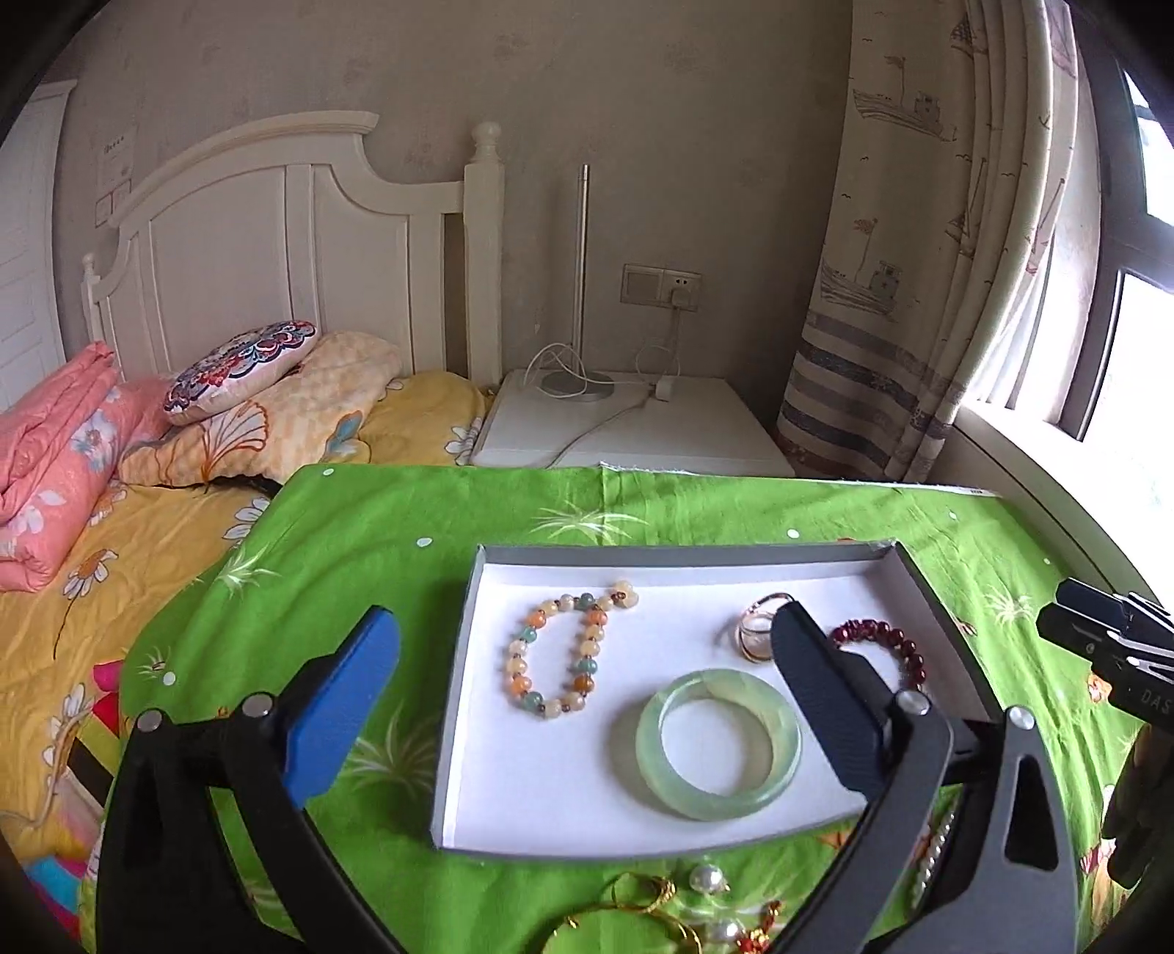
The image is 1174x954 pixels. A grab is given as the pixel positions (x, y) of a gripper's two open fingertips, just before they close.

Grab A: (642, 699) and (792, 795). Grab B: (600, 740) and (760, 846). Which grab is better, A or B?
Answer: A

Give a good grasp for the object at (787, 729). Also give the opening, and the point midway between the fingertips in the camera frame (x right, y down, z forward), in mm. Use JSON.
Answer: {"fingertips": [[641, 699], [792, 795]], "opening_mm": 90, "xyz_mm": [61, 123, 177]}

